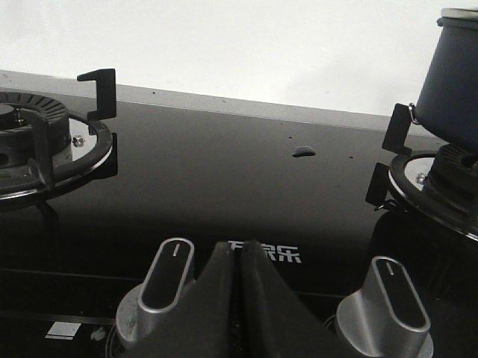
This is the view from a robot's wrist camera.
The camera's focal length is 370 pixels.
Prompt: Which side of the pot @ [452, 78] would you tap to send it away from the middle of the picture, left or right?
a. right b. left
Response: b

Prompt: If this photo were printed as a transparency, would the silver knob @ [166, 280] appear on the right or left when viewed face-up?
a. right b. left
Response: b

